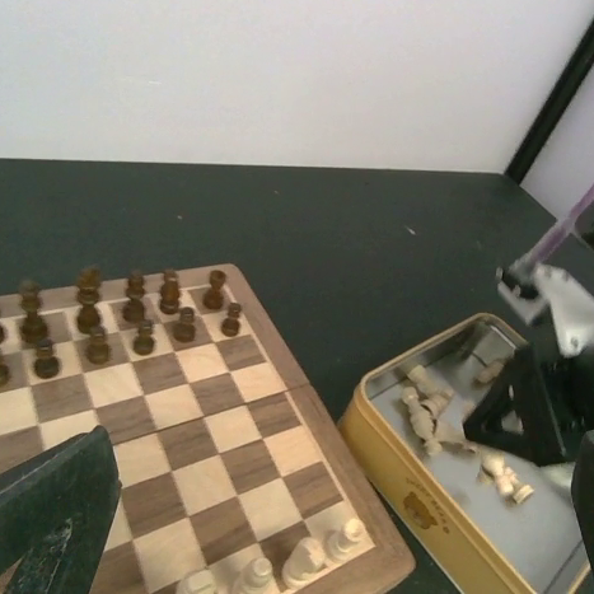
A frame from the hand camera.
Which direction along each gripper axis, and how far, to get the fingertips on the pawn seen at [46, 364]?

193 mm left, 106 mm down and 189 mm forward

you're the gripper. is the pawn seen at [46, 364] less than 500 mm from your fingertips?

yes

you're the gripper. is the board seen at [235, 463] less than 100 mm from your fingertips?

no

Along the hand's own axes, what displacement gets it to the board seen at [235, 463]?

71 mm left, 162 mm down and 164 mm forward

